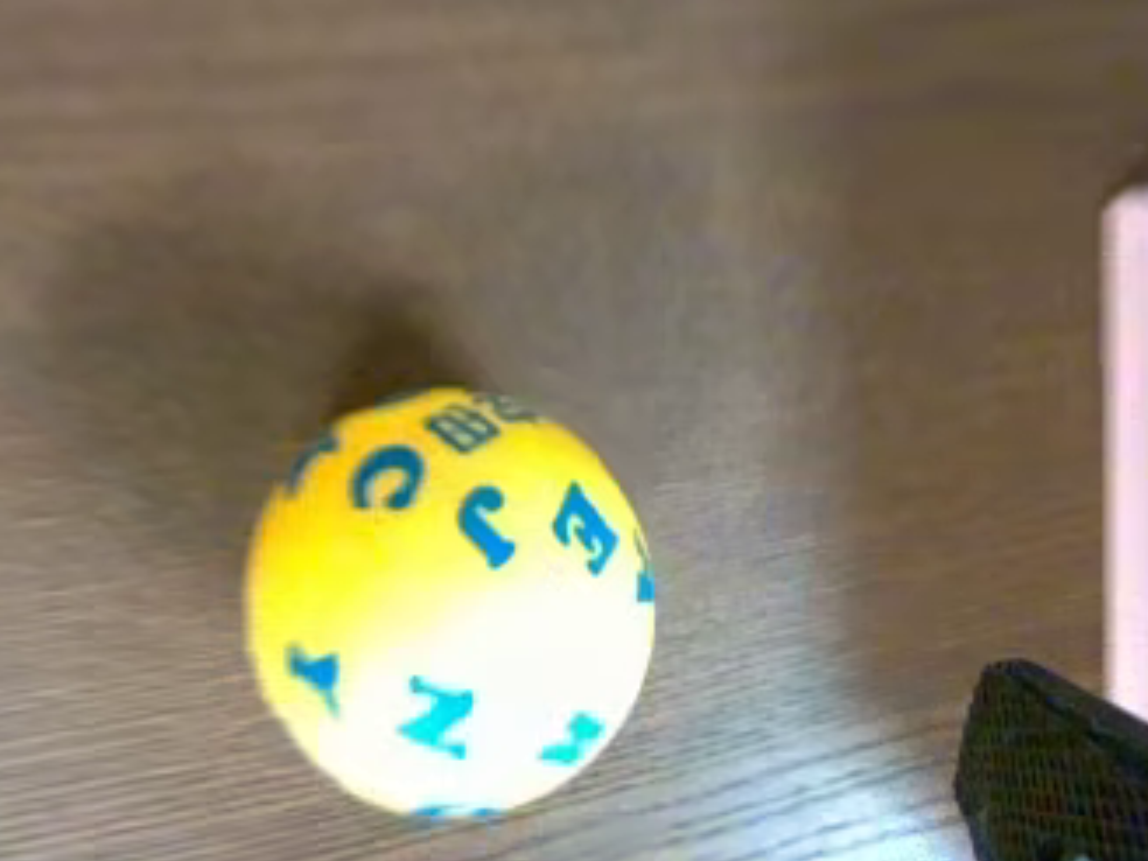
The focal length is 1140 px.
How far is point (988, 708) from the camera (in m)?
0.092
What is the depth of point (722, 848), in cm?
23.8
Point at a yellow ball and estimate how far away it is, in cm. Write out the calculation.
Location: (449, 586)
Opposite edges: (449, 390), (449, 813)
Apparent size = 813 − 390 = 423 px
True size ≈ 6.3 cm
Depth = focal length × true size / apparent size = 1140 × 6.3 / 423 = 17.0 cm
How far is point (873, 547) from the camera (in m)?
0.234
